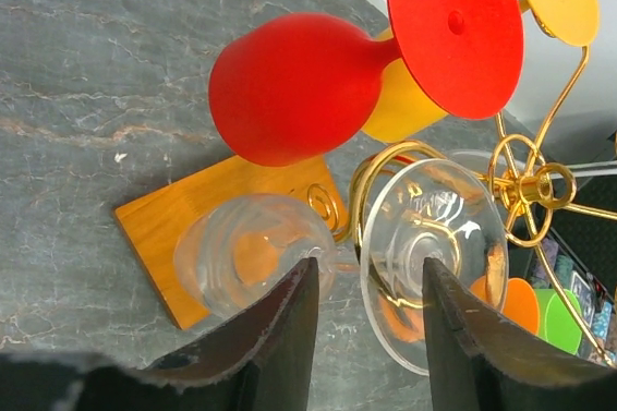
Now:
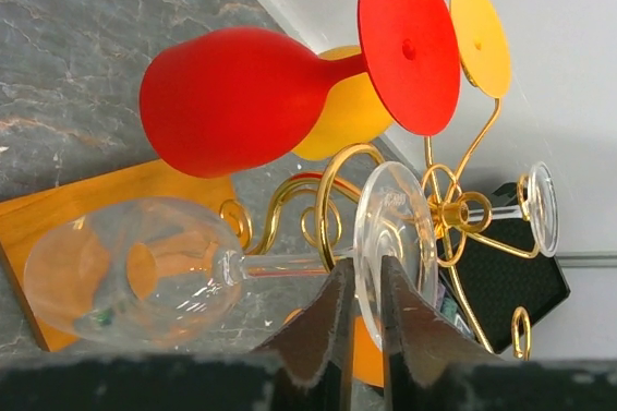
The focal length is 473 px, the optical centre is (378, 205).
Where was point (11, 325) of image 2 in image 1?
[150, 307]
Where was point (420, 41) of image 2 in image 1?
[468, 10]
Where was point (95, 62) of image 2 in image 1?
[188, 63]
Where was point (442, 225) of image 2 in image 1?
[520, 201]
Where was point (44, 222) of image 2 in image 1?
[162, 218]
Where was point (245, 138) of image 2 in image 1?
[308, 133]
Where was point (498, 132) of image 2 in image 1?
[607, 71]
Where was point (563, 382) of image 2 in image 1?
on the gripper
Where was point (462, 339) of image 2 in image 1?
on the gripper
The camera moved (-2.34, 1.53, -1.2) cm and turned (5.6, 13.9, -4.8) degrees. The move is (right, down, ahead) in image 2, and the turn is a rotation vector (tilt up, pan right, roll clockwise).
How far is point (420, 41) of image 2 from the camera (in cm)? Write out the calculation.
In image 1: (468, 10)
Lens distortion: small
Corrected for the turn = (468, 10) rotated by (-5.6, -13.9, 4.8) degrees = (364, 68)
Parallax in x = 364 - 420 = -56 px
Pixels from centre = 364 - 378 = -14 px
Depth = (focal length · move right - pixels from centre · move ahead) / parallax = (473 · (-2.34) - (-14) · (-1.2)) / (-56) = (-1106.82 - 16.8) / (-56) = -1123.62 / (-56) = 20.1 cm
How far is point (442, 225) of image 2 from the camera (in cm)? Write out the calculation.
In image 1: (520, 201)
Lens distortion: small
Corrected for the turn = (520, 201) rotated by (-5.6, -13.9, 4.8) degrees = (400, 254)
Parallax in x = 400 - 442 = -42 px
Pixels from centre = 400 - 378 = 22 px
Depth = (focal length · move right - pixels from centre · move ahead) / parallax = (473 · (-2.34) - 22 · (-1.2)) / (-42) = (-1106.82 - (-26.4)) / (-42) = -1080.42 / (-42) = 25.7 cm
